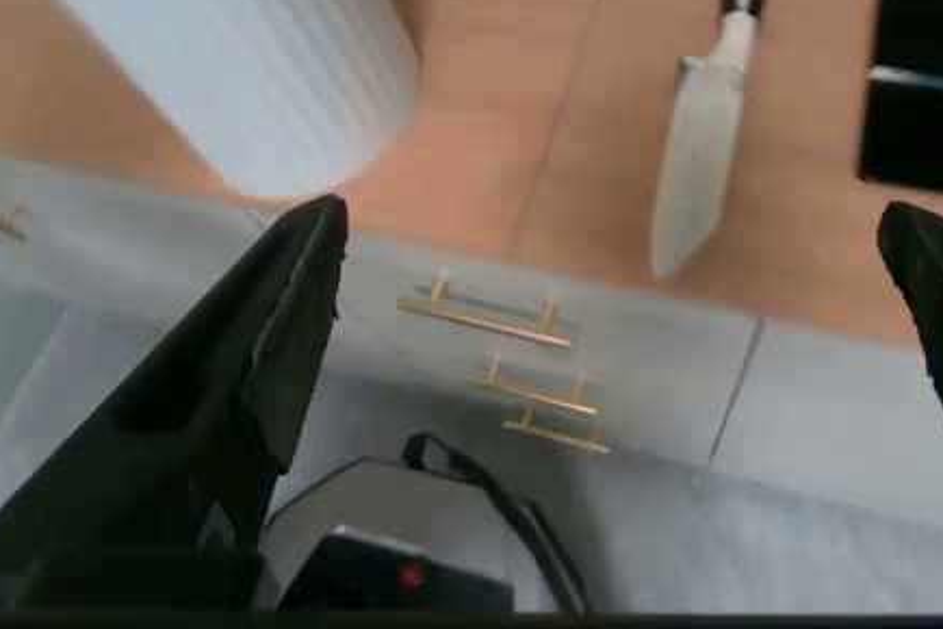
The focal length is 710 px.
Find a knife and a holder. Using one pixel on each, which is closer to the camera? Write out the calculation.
Knife: pixel (703, 131), depth ≈ 41.0 cm
Holder: pixel (233, 9), depth ≈ 33.3 cm
Compare the depths: 33.3 < 41.0
Answer: holder
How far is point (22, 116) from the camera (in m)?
0.493
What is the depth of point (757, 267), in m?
0.387
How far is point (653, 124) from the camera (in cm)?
42.9
